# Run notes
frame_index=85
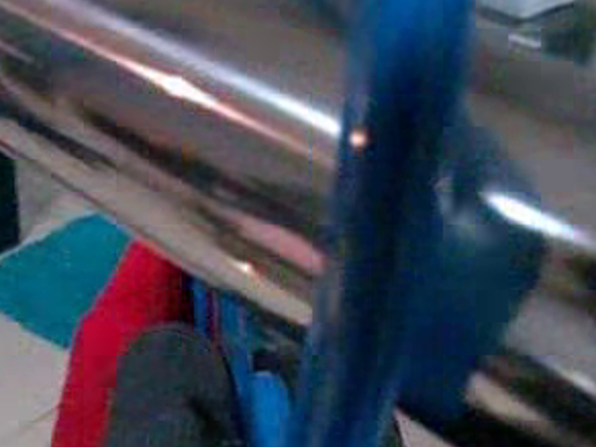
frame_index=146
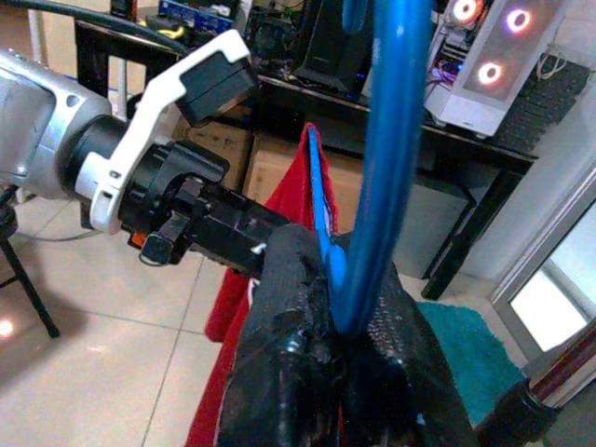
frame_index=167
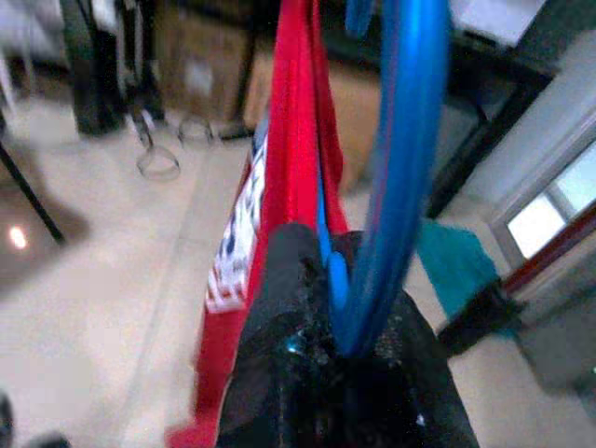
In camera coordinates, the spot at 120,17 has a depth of one hundred seventeen centimetres.
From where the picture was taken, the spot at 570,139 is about one hundred twenty-four centimetres away.
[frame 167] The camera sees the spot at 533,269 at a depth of twenty-three centimetres.
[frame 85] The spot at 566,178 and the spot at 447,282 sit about one centimetre from each other.
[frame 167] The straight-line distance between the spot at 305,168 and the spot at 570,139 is one hundred forty-five centimetres.
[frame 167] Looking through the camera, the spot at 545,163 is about one hundred thirty-one centimetres away.
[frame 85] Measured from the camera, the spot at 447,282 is six centimetres away.
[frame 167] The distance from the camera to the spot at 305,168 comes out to thirteen centimetres.
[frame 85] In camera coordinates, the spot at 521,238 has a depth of six centimetres.
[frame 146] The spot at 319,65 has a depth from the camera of one hundred three centimetres.
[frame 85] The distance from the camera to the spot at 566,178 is six centimetres.
